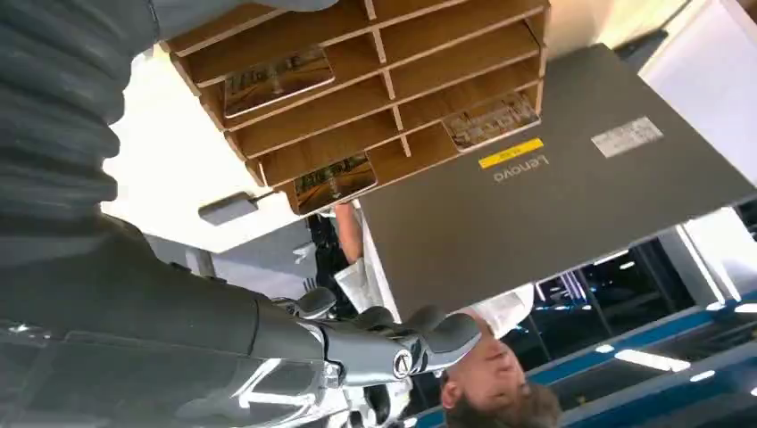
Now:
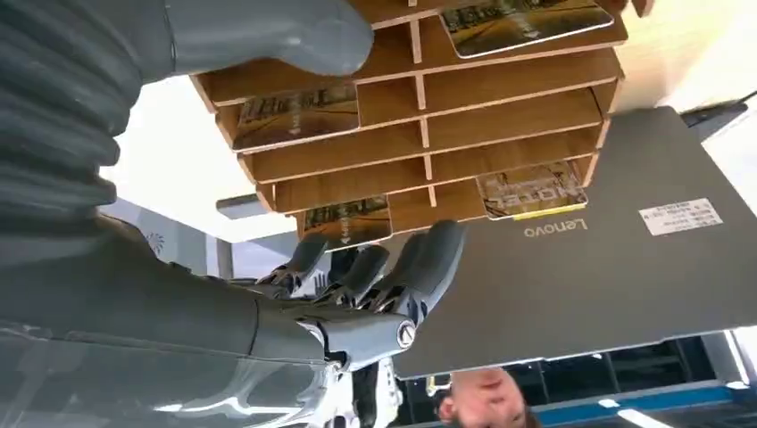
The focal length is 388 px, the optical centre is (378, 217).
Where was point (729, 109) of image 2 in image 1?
[653, 37]
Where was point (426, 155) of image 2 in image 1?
[394, 106]
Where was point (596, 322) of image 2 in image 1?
[572, 241]
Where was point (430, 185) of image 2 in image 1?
[402, 135]
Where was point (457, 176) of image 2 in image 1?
[425, 122]
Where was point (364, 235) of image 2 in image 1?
[351, 188]
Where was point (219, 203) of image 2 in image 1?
[201, 211]
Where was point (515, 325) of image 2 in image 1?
[501, 260]
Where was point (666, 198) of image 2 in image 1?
[611, 121]
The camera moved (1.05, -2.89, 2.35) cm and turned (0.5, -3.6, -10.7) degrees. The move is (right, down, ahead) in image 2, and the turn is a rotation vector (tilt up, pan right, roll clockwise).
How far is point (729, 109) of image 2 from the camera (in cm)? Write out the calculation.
Match in image 1: (653, 37)
Lens distortion: small
With the camera's turn undone = (653, 37) rotated by (-0.5, 3.6, 10.7) degrees = (721, 91)
Disparity in y = 91 − 109 = -18 px
Pixels from centre = 91 − 217 = -126 px
Depth = (focal length × move down − pixels from centre × move ahead) / disparity = (388 × (-2.89) − (-126) × 2.35) / (-18) = (-1121.32 − (-296.1)) / (-18) = -825.22 / (-18) = 45.8 cm
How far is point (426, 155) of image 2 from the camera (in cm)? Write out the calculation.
Match in image 1: (394, 106)
Lens distortion: small
With the camera's turn undone = (394, 106) rotated by (-0.5, 3.6, 10.7) degrees = (438, 116)
Disparity in y = 116 − 155 = -39 px
Pixels from centre = 116 − 217 = -101 px
Depth = (focal length × move down − pixels from centre × move ahead) / disparity = (388 × (-2.89) − (-101) × 2.35) / (-39) = (-1121.32 − (-237.35)) / (-39) = -883.97 / (-39) = 22.7 cm
